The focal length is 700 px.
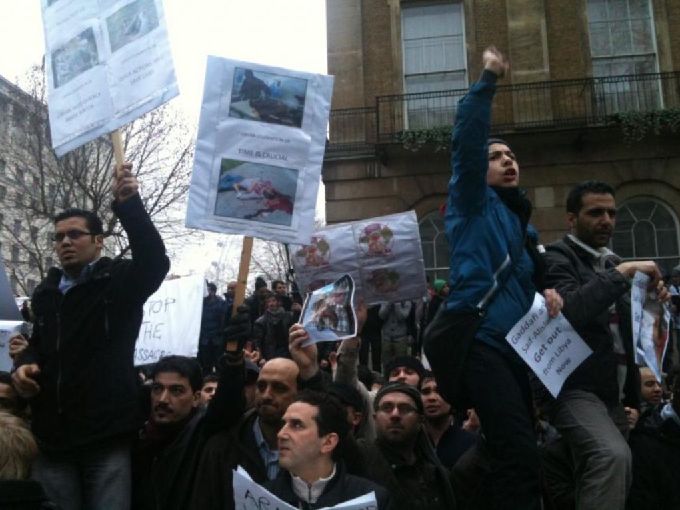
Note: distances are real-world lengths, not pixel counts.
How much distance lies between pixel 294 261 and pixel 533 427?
10.7 feet

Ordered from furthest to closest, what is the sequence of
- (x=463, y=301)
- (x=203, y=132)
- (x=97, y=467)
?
(x=203, y=132)
(x=97, y=467)
(x=463, y=301)

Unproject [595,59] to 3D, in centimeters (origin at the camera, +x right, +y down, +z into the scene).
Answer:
(572, -439, 1574)

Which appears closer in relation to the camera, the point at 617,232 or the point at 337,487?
the point at 337,487

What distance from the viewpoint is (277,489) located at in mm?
3354

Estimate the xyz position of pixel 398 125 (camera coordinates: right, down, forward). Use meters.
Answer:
(1.30, -2.90, 15.66)

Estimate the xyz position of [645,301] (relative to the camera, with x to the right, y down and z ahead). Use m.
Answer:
(1.48, 0.22, 3.42)

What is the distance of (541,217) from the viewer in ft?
48.9

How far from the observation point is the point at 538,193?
15070 mm

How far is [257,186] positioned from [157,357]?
9.37ft

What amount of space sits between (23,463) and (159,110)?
72.2 ft

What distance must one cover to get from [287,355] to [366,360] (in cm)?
180

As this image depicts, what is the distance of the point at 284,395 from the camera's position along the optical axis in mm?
4129

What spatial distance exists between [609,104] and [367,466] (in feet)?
44.1

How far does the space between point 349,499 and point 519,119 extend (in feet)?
43.3

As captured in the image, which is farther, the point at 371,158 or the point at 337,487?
the point at 371,158

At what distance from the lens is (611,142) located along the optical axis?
49.3ft

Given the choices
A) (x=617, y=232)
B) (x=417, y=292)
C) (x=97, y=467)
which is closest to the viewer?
(x=97, y=467)

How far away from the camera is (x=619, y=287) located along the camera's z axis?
3.05 meters

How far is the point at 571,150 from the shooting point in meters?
15.2

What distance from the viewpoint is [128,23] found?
13.1 ft

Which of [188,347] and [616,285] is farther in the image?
[188,347]

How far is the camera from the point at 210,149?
425 centimetres
